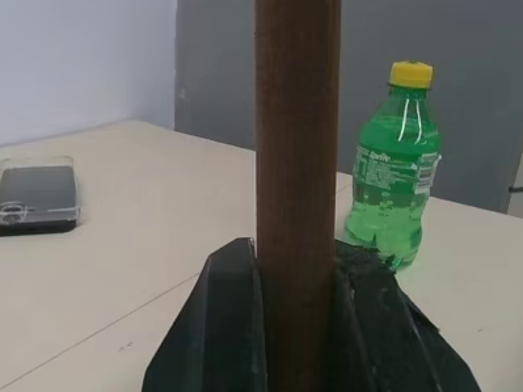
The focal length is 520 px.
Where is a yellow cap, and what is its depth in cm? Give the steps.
Position in the image: (408, 74)
Edge pixels: (391, 72), (432, 76)
Apparent size = sqrt((432 - 391)**2 + (76 - 72)**2) = 41 px
Physical size ~ 2.8 cm
Depth = focal length * physical size / apparent size = 520 * 2.8 / 41 = 35.5 cm
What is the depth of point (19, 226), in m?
0.455
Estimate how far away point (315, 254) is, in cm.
7.8
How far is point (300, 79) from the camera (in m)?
0.072
